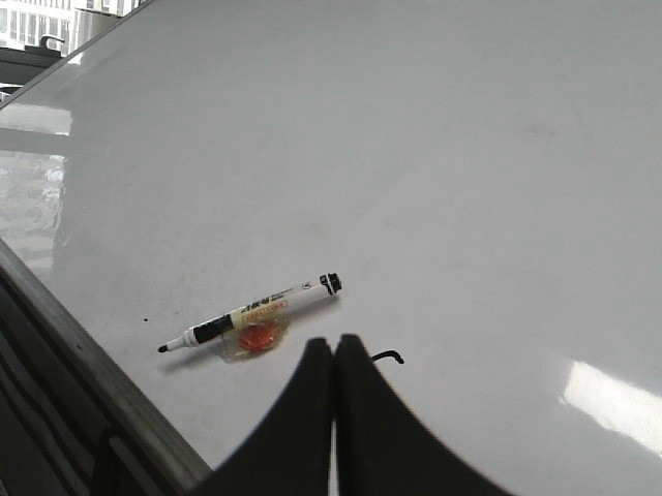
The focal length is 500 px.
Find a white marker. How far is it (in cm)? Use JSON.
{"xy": [291, 300], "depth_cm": 36.0}
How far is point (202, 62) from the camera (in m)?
0.683
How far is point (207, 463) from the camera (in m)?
0.322
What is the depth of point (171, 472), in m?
0.322
